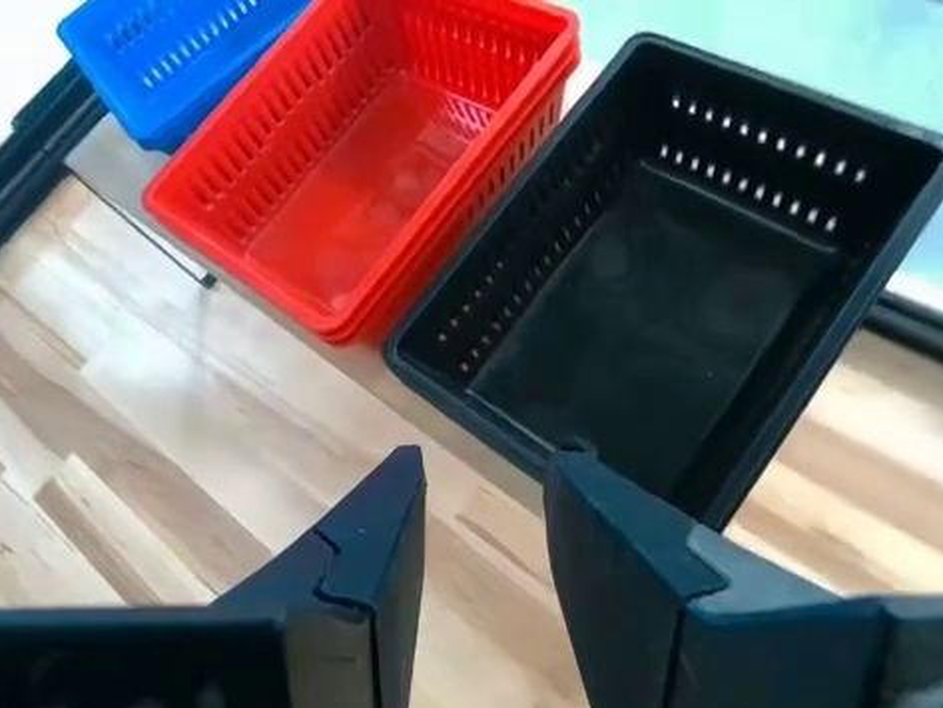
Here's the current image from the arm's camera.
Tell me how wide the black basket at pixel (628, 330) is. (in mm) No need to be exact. 113 millimeters
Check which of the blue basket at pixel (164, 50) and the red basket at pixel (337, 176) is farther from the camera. the blue basket
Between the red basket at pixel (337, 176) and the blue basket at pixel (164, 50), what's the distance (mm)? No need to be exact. 166 millimeters
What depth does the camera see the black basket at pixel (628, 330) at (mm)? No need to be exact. 253 millimeters
